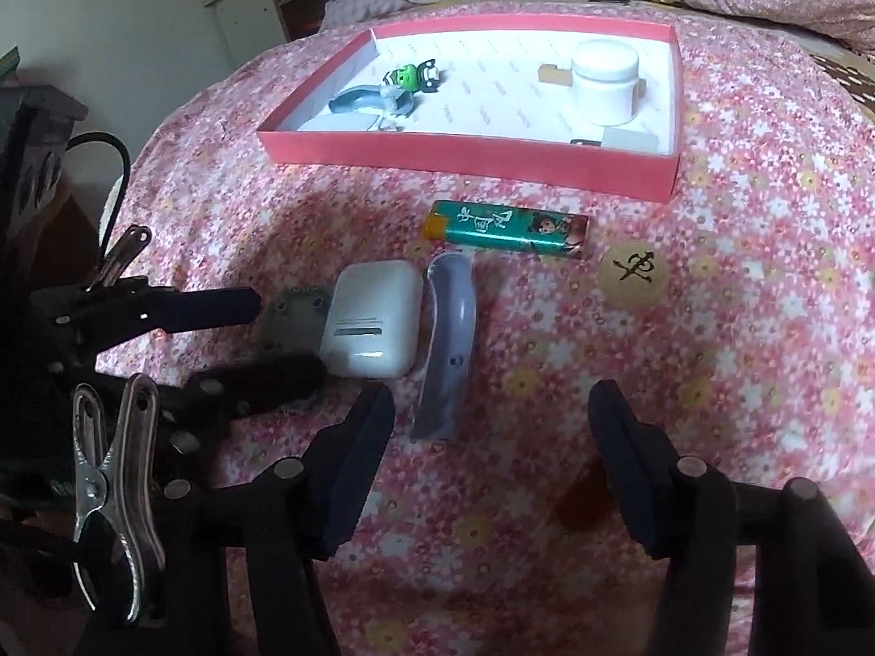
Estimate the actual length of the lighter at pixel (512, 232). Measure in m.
Around 0.08 m.
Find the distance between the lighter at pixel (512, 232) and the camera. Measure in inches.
Around 7 in.
